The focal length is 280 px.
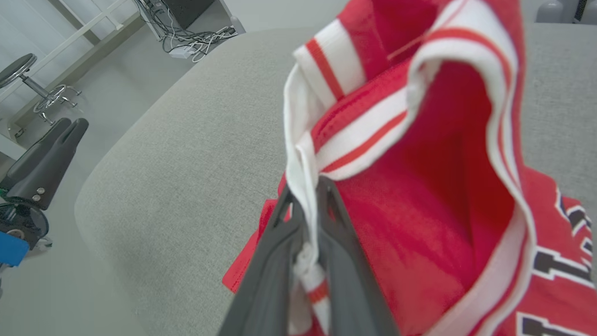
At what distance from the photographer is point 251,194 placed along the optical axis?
288 mm

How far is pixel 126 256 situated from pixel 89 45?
3.220 meters

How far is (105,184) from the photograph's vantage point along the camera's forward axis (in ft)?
1.399

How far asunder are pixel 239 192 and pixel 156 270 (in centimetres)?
11.5

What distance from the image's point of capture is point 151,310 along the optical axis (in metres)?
0.270

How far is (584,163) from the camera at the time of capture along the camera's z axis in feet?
0.593

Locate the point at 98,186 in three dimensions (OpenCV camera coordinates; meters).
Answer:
(-0.302, 0.027, 0.436)

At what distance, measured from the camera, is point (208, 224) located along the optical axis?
0.294m

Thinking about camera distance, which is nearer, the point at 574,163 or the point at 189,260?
the point at 574,163

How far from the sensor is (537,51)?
0.857 feet

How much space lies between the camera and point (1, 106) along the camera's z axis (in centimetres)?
228.1

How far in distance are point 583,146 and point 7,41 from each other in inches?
134.83

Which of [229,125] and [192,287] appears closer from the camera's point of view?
[192,287]

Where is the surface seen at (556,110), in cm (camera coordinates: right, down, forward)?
(20.9, -4.7, 21.2)

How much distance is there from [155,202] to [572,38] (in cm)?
48.9

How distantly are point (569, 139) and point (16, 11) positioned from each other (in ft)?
11.140

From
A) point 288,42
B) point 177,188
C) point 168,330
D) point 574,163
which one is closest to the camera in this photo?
point 574,163

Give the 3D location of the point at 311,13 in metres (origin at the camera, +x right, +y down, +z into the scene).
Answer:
(0.040, -0.479, 0.868)

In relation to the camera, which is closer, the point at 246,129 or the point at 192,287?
the point at 192,287

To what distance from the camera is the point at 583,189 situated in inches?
6.76

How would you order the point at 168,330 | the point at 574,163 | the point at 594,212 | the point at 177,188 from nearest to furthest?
the point at 594,212 → the point at 574,163 → the point at 168,330 → the point at 177,188

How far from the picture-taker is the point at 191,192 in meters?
0.327

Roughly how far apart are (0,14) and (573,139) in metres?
3.460
